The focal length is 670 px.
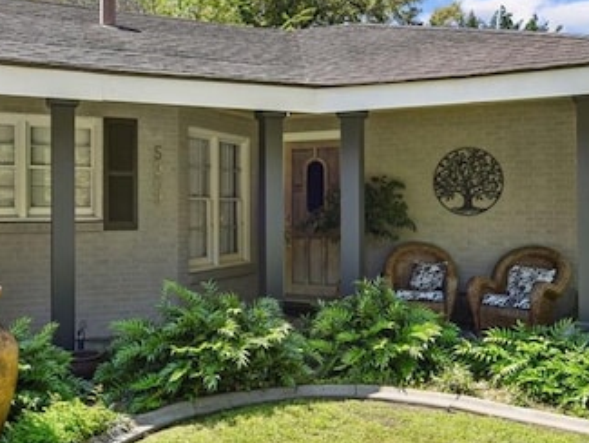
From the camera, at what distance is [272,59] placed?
30.3 feet

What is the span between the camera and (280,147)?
7892 mm

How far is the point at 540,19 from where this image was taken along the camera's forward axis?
30.2 meters

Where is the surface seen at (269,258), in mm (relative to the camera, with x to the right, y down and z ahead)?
(-308, 433, 7976)

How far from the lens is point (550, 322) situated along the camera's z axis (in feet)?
27.5

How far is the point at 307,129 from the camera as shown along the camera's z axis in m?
10.4

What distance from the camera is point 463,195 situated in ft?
31.2

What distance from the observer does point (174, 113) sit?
339 inches

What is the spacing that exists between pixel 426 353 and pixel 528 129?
398 cm

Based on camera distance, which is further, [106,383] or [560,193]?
[560,193]

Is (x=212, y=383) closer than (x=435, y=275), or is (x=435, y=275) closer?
(x=212, y=383)

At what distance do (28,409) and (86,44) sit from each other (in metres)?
4.37

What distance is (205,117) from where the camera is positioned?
916 cm

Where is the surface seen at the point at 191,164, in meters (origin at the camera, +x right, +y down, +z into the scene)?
(-1.41, -0.78, 9.05)

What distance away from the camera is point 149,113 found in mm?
8532

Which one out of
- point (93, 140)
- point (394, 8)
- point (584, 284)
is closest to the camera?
point (584, 284)

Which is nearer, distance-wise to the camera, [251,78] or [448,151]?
[251,78]

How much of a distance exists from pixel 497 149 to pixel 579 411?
439 cm

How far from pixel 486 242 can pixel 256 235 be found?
3286 mm

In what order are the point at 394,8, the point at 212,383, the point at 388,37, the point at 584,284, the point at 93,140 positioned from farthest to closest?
the point at 394,8
the point at 388,37
the point at 93,140
the point at 584,284
the point at 212,383

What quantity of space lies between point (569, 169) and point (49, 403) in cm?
690

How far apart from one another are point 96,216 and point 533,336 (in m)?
5.17

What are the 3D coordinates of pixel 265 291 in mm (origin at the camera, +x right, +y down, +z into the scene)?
(-352, 822, 8011)
